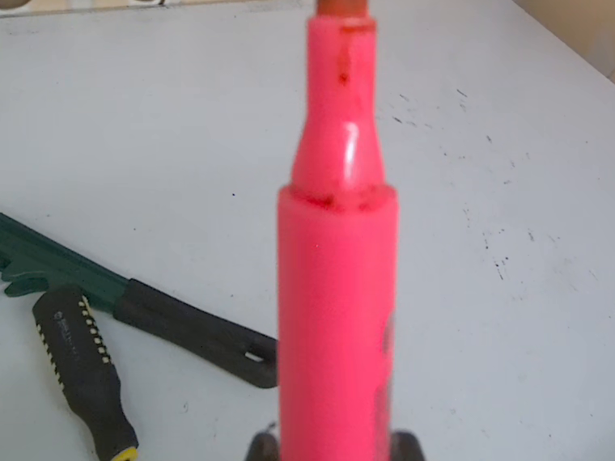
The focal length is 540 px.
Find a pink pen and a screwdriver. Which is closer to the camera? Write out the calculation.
Pink pen: pixel (339, 200), depth ≈ 6.0 cm
Screwdriver: pixel (64, 318), depth ≈ 27.9 cm
Comparison: 6.0 < 27.9
Closer to the camera: pink pen
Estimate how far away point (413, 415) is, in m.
0.31
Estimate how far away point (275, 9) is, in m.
0.61
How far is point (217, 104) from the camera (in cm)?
46.8
